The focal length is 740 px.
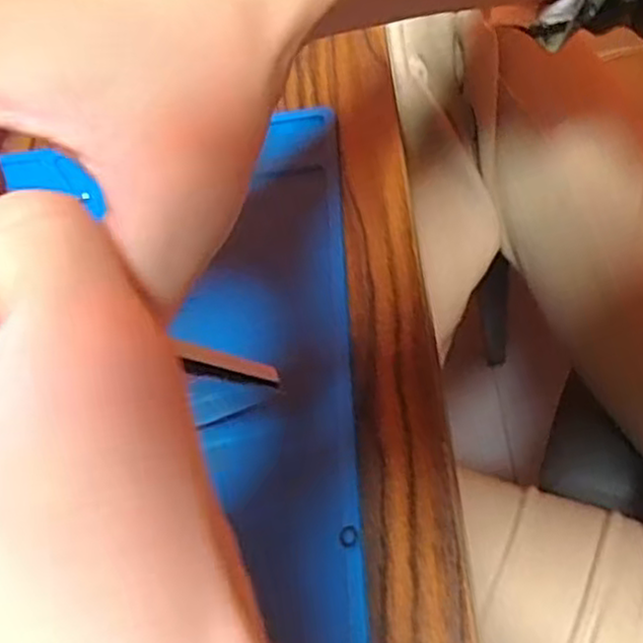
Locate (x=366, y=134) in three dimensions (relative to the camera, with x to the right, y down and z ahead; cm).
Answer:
(2.3, -8.6, 33.3)

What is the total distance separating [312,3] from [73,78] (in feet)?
0.196

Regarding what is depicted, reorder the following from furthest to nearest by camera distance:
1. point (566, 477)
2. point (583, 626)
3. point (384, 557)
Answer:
point (566, 477) > point (583, 626) > point (384, 557)

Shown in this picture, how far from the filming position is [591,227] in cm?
45.9

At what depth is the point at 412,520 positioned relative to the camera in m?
0.246

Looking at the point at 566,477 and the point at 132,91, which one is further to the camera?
the point at 566,477

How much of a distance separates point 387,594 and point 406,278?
114 millimetres

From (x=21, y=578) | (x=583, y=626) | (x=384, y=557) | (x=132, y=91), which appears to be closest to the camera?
(x=21, y=578)

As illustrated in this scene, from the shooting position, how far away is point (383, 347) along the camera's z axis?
10.93 inches

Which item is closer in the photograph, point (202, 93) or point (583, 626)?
point (202, 93)

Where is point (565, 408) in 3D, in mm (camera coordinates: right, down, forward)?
(215, 75, 623)

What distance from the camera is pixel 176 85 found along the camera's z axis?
0.145 metres

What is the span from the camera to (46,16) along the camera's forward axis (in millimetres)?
143

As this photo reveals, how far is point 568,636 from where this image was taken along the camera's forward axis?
421 millimetres

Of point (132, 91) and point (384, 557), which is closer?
point (132, 91)

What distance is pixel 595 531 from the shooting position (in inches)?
18.47

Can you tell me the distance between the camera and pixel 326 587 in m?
0.239

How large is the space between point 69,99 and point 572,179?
379mm

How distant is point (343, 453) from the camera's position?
0.259m

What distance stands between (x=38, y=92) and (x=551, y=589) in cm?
39.9

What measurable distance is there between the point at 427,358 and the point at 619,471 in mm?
383

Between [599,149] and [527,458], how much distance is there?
67.2cm

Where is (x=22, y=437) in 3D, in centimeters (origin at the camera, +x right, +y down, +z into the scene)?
(-3.6, 1.4, 10.5)
